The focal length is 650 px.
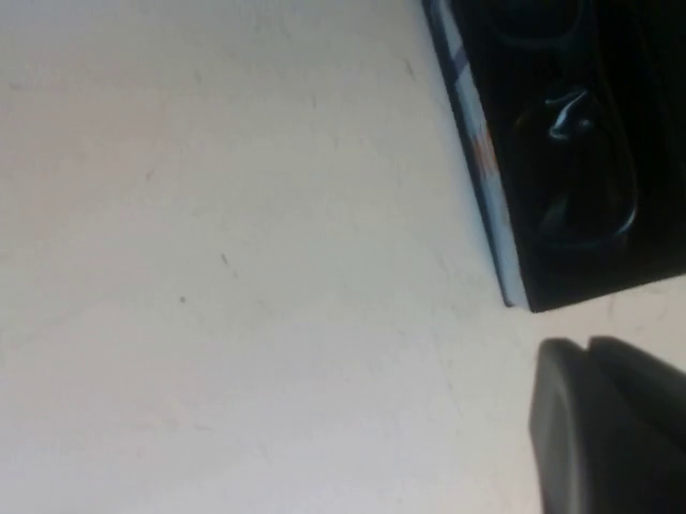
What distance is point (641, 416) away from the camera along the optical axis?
0.287 feet

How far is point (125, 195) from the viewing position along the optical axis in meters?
0.264

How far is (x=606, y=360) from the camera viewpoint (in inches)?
4.14

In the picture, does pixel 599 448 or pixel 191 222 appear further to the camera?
pixel 191 222

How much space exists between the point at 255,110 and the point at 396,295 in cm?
9.3

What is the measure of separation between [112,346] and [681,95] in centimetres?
22.8

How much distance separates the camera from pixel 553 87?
23.1cm

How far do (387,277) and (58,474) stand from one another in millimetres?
156

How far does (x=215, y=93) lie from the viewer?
0.262 meters

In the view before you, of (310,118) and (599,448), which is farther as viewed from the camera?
(310,118)

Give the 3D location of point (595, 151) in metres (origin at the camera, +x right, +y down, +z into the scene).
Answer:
(0.088, -0.041, 0.227)

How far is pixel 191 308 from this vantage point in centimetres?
26.3

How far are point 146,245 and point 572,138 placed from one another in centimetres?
16.7

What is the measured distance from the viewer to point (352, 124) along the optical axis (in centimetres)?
26.0

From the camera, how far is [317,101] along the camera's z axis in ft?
0.855

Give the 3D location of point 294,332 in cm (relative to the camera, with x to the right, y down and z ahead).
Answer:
(-1.9, 2.5, 26.2)

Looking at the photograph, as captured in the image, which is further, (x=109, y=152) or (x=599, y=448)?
(x=109, y=152)

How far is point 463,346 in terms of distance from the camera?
0.841 feet

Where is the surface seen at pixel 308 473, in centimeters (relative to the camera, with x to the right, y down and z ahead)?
(-1.3, 8.2, 26.2)
